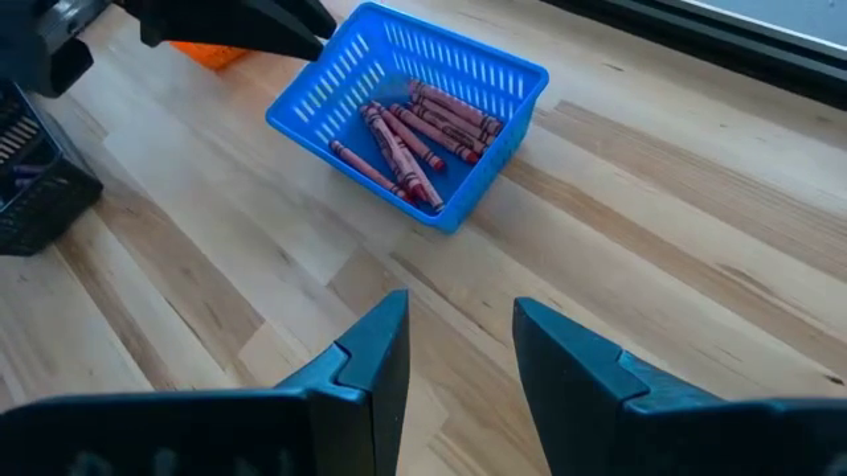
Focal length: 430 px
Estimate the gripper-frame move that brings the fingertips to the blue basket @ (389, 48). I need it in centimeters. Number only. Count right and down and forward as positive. [-4.3, -7.6, 25.8]
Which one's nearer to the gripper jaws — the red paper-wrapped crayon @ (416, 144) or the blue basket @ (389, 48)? red paper-wrapped crayon
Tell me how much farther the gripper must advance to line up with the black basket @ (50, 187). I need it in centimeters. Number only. 24.0
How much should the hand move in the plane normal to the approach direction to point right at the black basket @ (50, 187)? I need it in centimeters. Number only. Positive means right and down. [-31.9, 2.6]
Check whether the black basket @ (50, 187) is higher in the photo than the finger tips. yes
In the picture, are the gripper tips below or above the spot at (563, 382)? above
